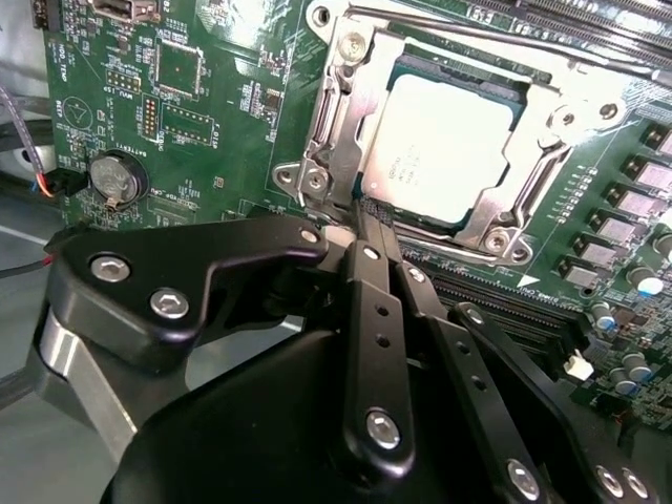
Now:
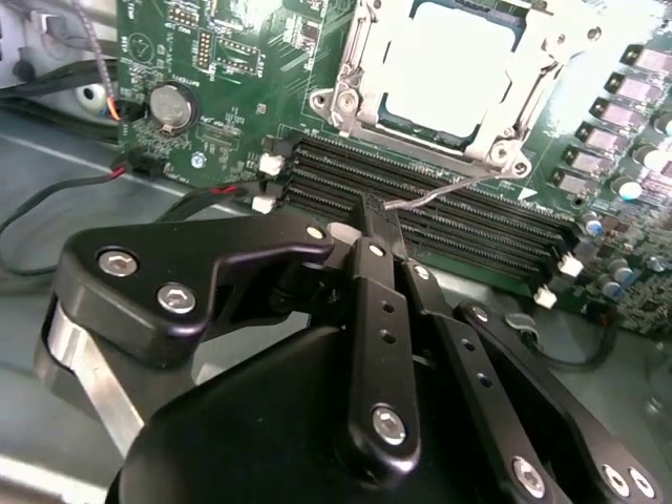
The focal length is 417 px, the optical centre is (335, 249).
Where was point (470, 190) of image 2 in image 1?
[462, 275]
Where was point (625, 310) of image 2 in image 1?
[641, 404]
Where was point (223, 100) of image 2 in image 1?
[174, 172]
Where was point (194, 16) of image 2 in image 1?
[136, 80]
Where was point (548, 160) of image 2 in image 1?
[553, 246]
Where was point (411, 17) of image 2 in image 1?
[388, 90]
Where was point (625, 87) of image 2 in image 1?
[646, 174]
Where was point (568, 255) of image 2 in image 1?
[576, 354]
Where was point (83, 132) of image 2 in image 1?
[25, 196]
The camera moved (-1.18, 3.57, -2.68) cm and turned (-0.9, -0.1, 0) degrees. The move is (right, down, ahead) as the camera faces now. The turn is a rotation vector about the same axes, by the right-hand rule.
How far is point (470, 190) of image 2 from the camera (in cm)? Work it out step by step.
In image 1: (462, 275)
Lens distortion: small
Without the rotation = (462, 275) rotated by (0.9, 0.1, 0) degrees = (463, 268)
Parallax in y = 268 - 190 = 78 px
Pixels from centre = 268 - 249 = 19 px
Depth = (focal length × move down - pixels from centre × move ahead) / parallax = (417 × 3.57 - 19 × (-2.68)) / 78 = (1488.69 - (-50.92)) / 78 = 1539.61 / 78 = 19.7 cm
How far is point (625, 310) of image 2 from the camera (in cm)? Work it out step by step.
In image 1: (641, 404)
Lens distortion: small
Without the rotation = (641, 404) rotated by (0.9, 0.1, 0) degrees = (640, 397)
Parallax in y = 397 - 310 = 87 px
Pixels from centre = 397 - 249 = 148 px
Depth = (focal length × move down - pixels from centre × move ahead) / parallax = (417 × 3.57 - 148 × (-2.68)) / 87 = (1488.69 - (-396.64)) / 87 = 1885.33 / 87 = 21.7 cm
